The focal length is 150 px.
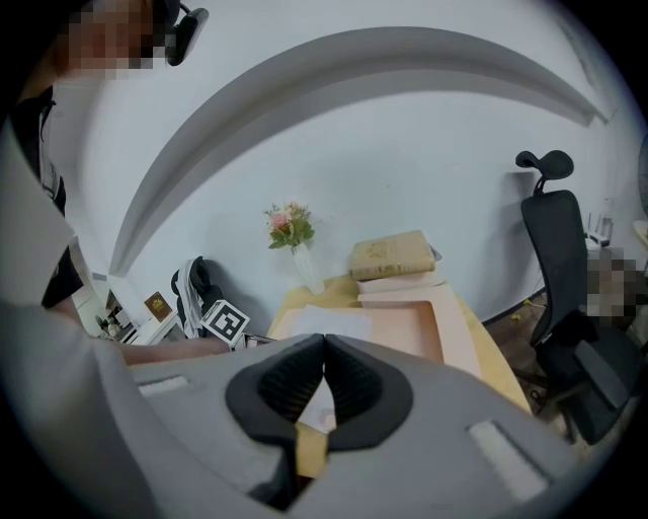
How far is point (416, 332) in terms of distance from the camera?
0.995ft

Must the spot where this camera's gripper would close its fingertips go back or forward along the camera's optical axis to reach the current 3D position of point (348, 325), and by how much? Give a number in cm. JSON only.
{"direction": "forward", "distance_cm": 29.7}

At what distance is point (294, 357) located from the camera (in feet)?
0.250

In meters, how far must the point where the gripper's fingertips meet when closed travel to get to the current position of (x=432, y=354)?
0.302

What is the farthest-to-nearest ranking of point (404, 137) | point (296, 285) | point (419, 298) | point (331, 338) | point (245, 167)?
point (296, 285)
point (245, 167)
point (404, 137)
point (419, 298)
point (331, 338)

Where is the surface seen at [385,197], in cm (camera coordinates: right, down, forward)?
(21.3, -21.4, 49.1)

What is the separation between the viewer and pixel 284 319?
533mm

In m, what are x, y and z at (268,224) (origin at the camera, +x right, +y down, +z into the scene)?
(-0.171, -0.105, 0.448)

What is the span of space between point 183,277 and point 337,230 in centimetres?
79.3

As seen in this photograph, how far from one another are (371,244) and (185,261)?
0.995 meters

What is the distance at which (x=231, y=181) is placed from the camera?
0.518 metres

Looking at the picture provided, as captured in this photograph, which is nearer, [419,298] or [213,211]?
[419,298]

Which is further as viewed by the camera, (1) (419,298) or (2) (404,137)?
(2) (404,137)

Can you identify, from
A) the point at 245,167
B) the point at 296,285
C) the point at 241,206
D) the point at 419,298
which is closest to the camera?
the point at 419,298

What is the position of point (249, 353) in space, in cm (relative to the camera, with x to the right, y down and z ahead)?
(-4.2, 5.3, 7.2)

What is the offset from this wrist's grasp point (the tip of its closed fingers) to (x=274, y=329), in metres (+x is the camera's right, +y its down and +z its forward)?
(-0.169, 0.201, 0.394)

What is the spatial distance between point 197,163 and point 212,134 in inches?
5.64

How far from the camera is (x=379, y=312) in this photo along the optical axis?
40.1 cm

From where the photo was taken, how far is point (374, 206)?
0.509 m

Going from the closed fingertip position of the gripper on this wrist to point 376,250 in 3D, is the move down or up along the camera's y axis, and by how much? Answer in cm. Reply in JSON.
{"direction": "up", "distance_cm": 7.6}

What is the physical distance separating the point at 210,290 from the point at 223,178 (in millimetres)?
493

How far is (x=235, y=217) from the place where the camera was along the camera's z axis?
0.582 metres

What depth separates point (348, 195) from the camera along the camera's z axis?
1.654 ft

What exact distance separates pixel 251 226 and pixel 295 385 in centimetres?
62.8

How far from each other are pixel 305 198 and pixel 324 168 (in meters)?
0.122

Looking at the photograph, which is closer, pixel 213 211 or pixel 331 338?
pixel 331 338

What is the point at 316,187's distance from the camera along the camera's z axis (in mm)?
504
